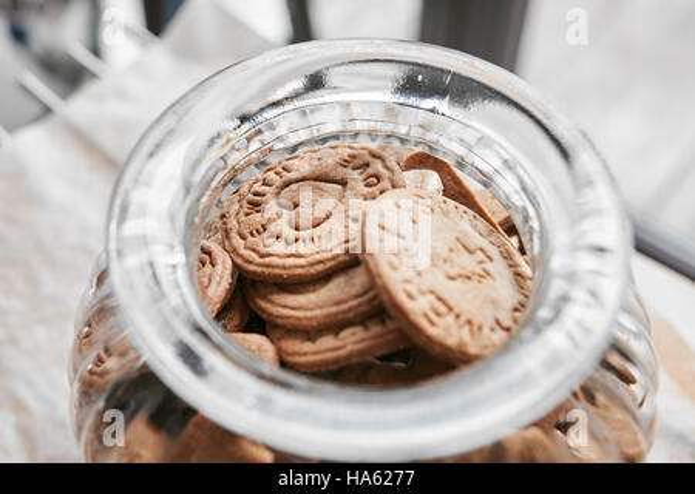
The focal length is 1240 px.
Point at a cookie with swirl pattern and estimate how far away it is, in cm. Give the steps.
Location: (448, 277)
Edge pixels: (377, 201), (505, 341)
Size in the image = √((505 − 377)² + (341 − 201)²) = 190 px
True size ≈ 5.2 cm
Depth = focal length × true size ÷ size in the image = 1240 × 5.2 ÷ 190 = 33.9 cm
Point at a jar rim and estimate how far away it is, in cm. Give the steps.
Location: (366, 409)
Edge pixels: (116, 294), (617, 312)
Size in the image = √((617 − 116)² + (312 − 294)²) = 501 px
True size ≈ 13.1 cm
Depth = focal length × true size ÷ size in the image = 1240 × 13.1 ÷ 501 = 32.4 cm
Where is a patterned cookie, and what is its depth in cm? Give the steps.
Location: (306, 212)
Edge pixels: (233, 260), (388, 158)
Size in the image = √((388 − 233)² + (260 − 158)²) = 186 px
True size ≈ 5.5 cm
Depth = focal length × true size ÷ size in the image = 1240 × 5.5 ÷ 186 = 36.7 cm
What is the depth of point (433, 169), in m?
0.394
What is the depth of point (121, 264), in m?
0.340
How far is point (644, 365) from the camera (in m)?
0.380
